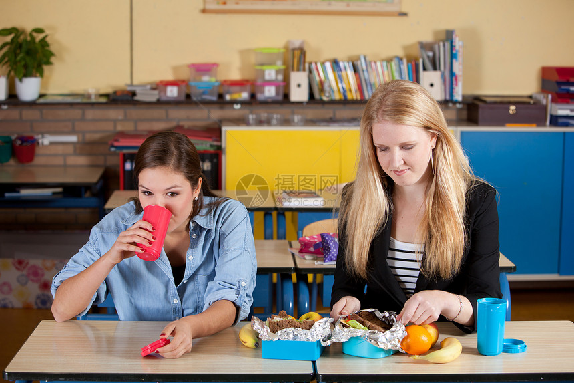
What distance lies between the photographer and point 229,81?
4.25m

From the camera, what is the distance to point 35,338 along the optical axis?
159 centimetres

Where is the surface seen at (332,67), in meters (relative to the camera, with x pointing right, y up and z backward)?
(0.30, 0.82, -4.16)

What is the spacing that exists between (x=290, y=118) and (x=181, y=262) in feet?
8.60

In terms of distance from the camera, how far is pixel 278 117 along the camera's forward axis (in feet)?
14.1

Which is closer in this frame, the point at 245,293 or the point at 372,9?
the point at 245,293

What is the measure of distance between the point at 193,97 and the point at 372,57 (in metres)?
1.27

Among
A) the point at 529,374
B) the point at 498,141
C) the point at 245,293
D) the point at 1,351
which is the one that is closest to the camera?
the point at 529,374

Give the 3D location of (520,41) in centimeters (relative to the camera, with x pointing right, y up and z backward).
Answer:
(165, 106, -442)

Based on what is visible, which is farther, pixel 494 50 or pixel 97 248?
pixel 494 50

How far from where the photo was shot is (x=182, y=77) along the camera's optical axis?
434cm

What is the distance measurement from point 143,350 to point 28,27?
134 inches

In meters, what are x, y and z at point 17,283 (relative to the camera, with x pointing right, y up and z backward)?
(-1.58, -0.54, -3.67)

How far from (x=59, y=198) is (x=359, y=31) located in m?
2.28

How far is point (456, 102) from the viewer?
14.0 feet

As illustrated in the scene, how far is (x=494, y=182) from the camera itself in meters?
4.08

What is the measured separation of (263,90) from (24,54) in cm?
156

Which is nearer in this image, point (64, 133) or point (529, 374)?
point (529, 374)

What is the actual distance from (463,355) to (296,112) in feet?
10.1

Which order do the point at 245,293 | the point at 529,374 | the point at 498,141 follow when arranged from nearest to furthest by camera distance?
the point at 529,374, the point at 245,293, the point at 498,141

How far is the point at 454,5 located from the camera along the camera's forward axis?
14.3ft

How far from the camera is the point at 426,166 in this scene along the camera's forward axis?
5.46 feet

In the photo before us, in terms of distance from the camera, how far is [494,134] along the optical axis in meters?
4.04
